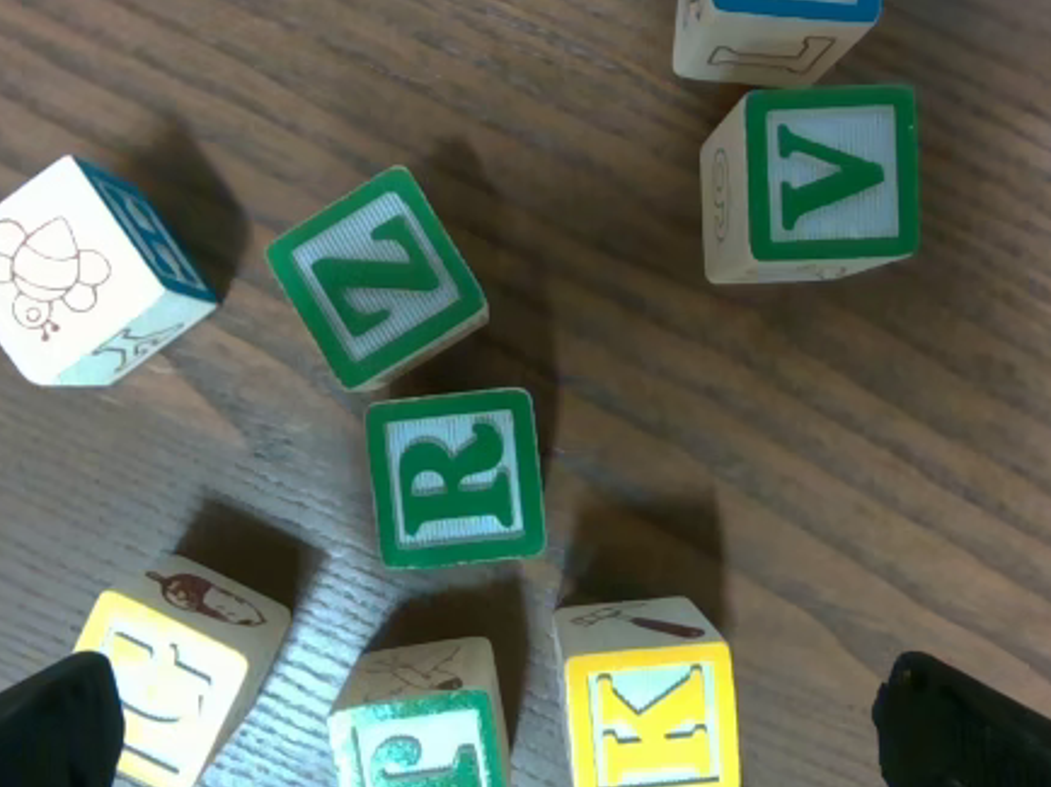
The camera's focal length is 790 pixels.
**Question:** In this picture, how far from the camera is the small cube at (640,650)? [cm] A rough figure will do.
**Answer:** 14 centimeters

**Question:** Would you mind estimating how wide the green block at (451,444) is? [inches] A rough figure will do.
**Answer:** 1 inch

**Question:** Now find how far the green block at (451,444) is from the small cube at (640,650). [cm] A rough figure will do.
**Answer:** 5 centimeters

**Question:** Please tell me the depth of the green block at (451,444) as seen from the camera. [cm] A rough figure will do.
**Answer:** 14 centimeters

